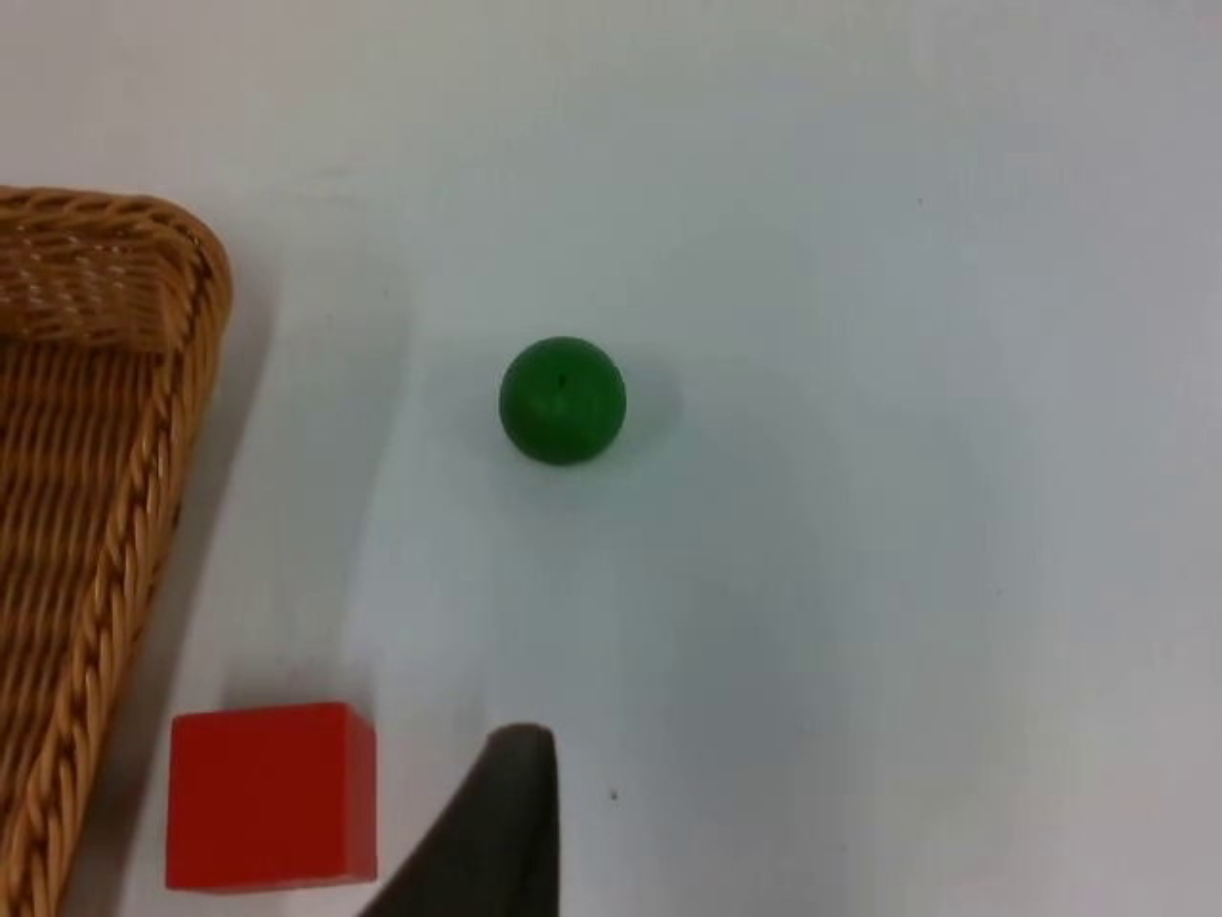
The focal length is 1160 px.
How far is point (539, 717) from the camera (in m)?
0.385
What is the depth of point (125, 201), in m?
0.379
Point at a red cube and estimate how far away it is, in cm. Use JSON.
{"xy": [273, 784], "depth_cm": 32.8}
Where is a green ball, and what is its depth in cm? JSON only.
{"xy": [562, 390], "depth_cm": 39.1}
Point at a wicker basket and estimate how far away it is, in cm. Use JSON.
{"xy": [111, 281], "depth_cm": 39.7}
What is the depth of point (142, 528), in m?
0.338
